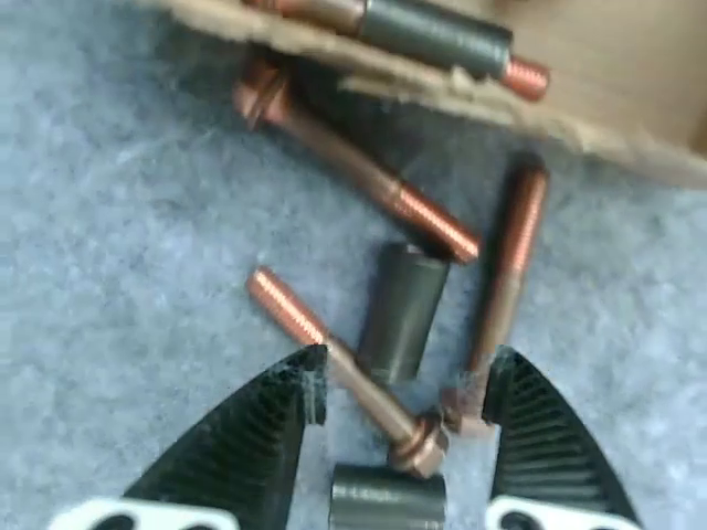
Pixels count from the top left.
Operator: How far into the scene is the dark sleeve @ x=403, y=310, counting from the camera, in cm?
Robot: It's about 13.1 cm away.
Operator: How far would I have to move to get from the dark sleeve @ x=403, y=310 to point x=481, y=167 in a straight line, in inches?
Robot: Approximately 1.8 in.
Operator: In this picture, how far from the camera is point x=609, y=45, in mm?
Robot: Its depth is about 127 mm.
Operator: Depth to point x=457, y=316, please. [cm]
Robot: Maybe 14.5 cm.
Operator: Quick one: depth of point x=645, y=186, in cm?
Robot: Somewhere near 13.6 cm.
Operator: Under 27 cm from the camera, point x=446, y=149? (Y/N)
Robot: Y.
